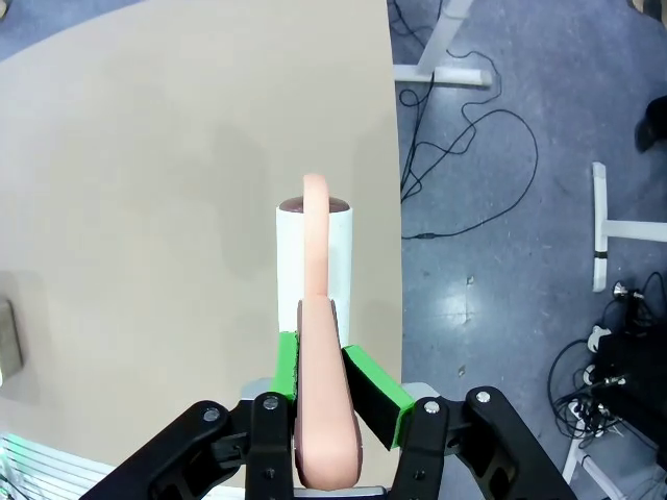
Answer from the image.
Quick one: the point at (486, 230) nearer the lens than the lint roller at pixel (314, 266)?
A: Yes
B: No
B: No
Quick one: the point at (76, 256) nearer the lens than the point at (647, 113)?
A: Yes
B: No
A: Yes
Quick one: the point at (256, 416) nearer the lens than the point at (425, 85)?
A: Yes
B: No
A: Yes
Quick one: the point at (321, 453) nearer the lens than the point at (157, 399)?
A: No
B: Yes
B: Yes
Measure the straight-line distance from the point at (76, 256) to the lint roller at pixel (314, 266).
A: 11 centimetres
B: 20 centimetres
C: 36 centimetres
C: 36 centimetres
